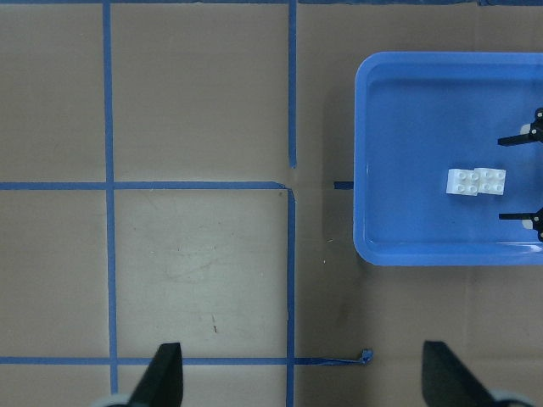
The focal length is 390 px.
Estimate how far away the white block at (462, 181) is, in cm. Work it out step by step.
Actual size ≈ 3.7 cm
Endpoints: (447, 180), (477, 183)
Size in pixels = √((477 − 447)² + (183 − 180)²) = 30 px
Distance = focal length × actual size / size in pixels = 390 × 3.7 / 30 = 48.1 cm
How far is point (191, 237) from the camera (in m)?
0.522
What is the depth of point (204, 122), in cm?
51.3
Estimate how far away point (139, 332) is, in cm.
52.9
